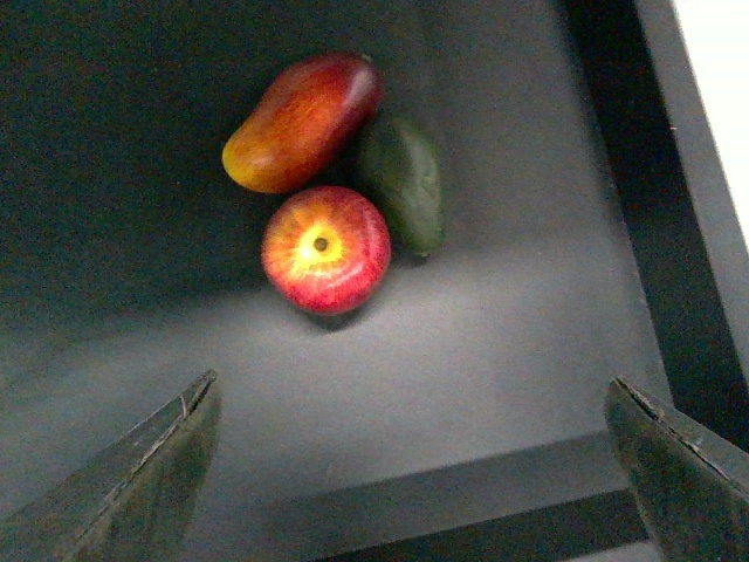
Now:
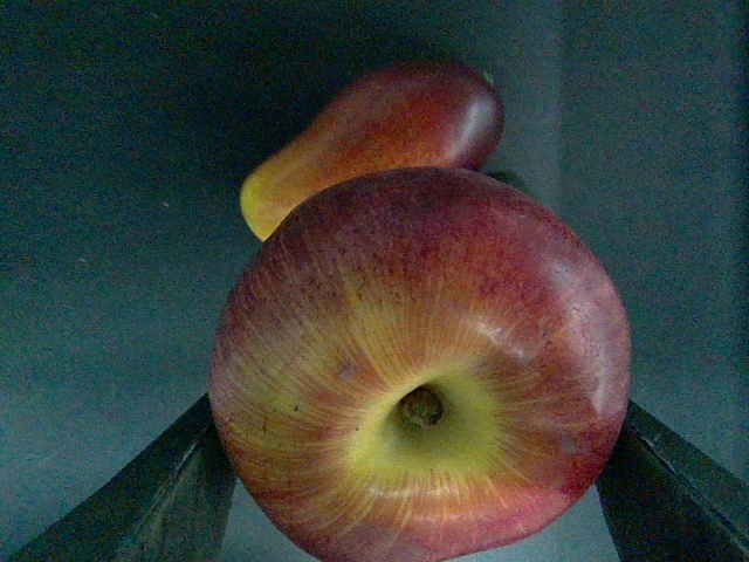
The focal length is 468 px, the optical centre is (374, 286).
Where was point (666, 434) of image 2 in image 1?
on the gripper
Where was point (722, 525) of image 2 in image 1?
on the gripper
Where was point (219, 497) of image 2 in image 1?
on the gripper
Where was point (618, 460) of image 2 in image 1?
on the gripper
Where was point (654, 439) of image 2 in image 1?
on the gripper
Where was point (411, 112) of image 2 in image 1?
[330, 72]
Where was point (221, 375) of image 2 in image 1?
on the gripper
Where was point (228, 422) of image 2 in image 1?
on the gripper
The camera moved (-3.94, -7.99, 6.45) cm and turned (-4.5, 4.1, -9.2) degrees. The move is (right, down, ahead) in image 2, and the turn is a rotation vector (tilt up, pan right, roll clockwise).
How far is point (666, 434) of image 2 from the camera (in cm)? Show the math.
In image 1: it moves with the camera, so can't triangulate
Depth ≈ 7.5 cm
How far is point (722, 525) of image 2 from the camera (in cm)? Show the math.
In image 1: it moves with the camera, so can't triangulate
Depth ≈ 6.1 cm
